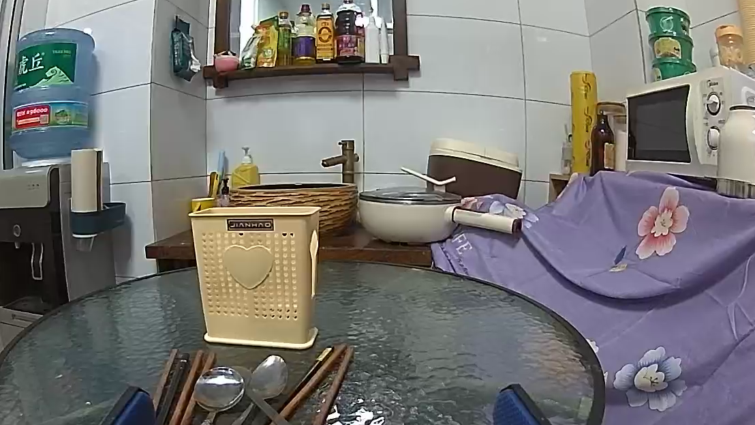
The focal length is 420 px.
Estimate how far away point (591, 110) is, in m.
1.108
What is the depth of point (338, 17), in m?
1.259
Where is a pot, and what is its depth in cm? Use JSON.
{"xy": [407, 220], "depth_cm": 103.4}
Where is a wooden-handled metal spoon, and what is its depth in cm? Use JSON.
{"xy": [219, 391], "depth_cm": 35.5}
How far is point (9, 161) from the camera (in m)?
1.082
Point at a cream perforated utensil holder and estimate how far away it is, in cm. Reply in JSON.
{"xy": [258, 278], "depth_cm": 46.7}
